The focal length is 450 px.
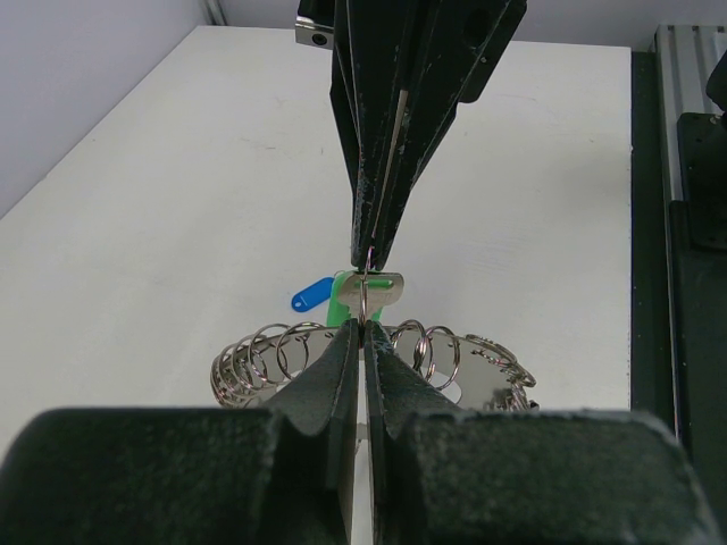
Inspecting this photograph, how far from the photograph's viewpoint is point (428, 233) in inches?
17.73

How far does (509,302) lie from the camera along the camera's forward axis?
1.293 ft

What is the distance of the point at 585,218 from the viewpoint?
0.440 metres

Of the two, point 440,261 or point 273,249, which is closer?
point 440,261

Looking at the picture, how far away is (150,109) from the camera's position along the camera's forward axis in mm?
654

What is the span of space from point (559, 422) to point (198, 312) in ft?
1.416

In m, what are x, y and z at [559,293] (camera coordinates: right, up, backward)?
(0.172, -0.012, -0.394)

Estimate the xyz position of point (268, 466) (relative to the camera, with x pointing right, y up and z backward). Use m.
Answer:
(-0.007, -0.013, -0.032)

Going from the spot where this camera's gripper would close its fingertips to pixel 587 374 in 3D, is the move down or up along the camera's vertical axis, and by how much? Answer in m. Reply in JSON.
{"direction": "down", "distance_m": 0.057}

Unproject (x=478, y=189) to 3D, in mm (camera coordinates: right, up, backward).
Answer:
(121, 97, -479)

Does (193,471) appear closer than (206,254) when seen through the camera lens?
Yes

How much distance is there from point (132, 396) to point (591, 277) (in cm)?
41.8

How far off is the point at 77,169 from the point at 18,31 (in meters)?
0.166

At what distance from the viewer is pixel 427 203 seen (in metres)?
0.475

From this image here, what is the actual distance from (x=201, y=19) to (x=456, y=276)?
0.725 m

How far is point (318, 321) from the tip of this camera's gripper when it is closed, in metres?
0.261

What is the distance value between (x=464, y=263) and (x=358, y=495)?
0.344 m

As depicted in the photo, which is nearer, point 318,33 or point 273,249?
point 318,33

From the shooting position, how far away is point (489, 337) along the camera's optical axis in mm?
376

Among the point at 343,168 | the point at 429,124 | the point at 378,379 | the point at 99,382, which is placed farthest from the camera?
the point at 343,168

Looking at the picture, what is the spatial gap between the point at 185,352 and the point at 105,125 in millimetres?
436

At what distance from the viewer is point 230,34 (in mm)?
760

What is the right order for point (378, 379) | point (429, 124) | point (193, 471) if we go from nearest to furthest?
1. point (193, 471)
2. point (378, 379)
3. point (429, 124)

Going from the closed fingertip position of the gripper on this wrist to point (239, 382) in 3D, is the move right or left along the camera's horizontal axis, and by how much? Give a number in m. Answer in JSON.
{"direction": "left", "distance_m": 0.052}

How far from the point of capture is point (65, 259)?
49.2 cm

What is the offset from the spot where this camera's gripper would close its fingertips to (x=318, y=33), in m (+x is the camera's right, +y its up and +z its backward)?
(-0.017, 0.112, -0.022)

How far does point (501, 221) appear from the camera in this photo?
449 millimetres
